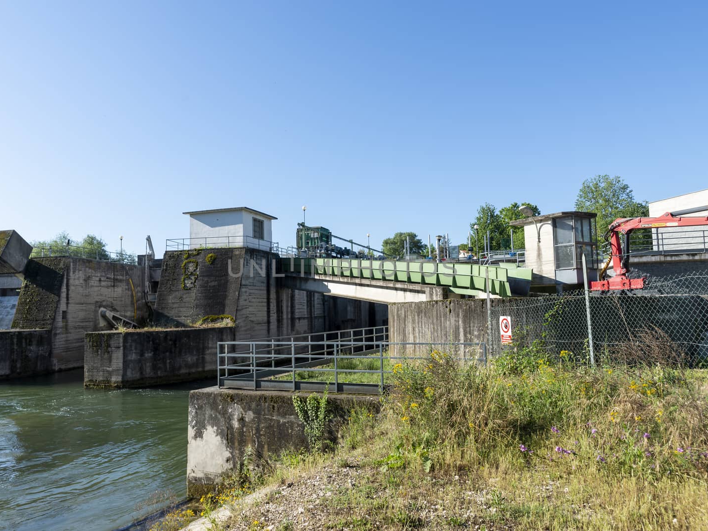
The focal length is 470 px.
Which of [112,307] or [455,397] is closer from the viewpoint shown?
[455,397]

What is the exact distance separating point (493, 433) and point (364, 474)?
177 cm

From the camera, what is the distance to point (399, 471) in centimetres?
592

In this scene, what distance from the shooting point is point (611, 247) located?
18.2 meters

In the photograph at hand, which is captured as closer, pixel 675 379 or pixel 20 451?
pixel 675 379

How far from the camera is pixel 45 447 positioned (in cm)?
1405

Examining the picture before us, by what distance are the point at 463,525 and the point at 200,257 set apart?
28.0m

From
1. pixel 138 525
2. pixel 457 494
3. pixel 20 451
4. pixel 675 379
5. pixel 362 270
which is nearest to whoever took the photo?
pixel 457 494

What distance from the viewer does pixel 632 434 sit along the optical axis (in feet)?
18.0

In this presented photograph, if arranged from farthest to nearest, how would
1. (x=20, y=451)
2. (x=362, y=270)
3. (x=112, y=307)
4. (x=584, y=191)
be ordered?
(x=584, y=191) → (x=112, y=307) → (x=362, y=270) → (x=20, y=451)

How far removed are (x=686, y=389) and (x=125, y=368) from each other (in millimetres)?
23335

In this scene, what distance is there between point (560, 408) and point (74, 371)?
1224 inches

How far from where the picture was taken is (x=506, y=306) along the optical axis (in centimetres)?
1240

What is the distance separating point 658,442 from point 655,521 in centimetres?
135

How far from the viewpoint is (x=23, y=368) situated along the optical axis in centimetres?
2654

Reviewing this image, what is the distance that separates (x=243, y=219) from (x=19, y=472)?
70.0 feet

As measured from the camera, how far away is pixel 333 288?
30.2 meters

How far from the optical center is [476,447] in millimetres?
6044

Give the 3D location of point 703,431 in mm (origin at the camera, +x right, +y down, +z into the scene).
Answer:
(3705, 1763, 5064)

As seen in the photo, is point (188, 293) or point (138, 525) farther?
point (188, 293)

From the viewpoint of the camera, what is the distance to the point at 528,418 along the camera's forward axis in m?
6.38

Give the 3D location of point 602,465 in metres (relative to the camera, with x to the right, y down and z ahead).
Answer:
(2.73, 2.20, 5.20)

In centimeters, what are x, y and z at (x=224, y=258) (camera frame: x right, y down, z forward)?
(-829, -42, 2958)
